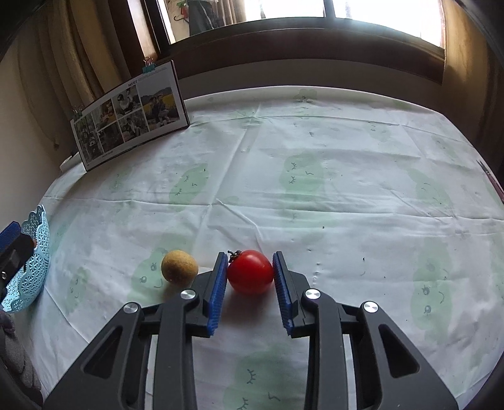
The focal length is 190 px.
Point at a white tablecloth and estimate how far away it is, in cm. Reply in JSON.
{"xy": [315, 220], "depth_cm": 15.1}
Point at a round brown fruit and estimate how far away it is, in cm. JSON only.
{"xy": [178, 266], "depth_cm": 12.3}
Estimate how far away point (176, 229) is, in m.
0.173
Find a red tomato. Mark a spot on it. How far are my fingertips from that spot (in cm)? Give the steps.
Where the fingertips would meet: at (251, 261), depth ≈ 12.9 cm
Red tomato: at (250, 272), depth ≈ 11.0 cm
Forward = object depth − fingertip depth = 11.0 − 12.9 = -1.9 cm
Right of the fingertips ≈ -0.1 cm
Down from the fingertips ≈ 0.2 cm
Distance = √(forward² + right² + down²) = √((-1.9)² + (-0.1)² + 0.2²) = 1.9 cm
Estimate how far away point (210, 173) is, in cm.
21.8
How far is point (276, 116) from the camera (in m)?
0.287
